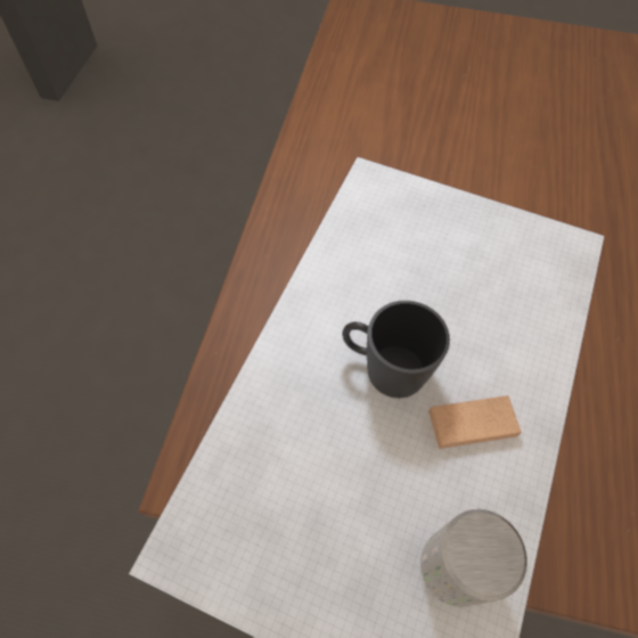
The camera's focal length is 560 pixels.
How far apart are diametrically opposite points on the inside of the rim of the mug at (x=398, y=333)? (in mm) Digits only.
82
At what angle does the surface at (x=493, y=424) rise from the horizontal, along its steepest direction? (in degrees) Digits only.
0
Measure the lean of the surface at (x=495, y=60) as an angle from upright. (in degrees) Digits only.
90
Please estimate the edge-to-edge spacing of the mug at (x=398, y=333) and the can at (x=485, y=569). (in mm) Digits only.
143
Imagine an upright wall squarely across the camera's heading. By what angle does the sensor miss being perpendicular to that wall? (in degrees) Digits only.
30
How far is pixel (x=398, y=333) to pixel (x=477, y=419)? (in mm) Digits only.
136
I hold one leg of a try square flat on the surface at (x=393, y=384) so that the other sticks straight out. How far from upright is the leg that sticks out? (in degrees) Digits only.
84
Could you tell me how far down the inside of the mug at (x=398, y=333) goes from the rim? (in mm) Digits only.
90
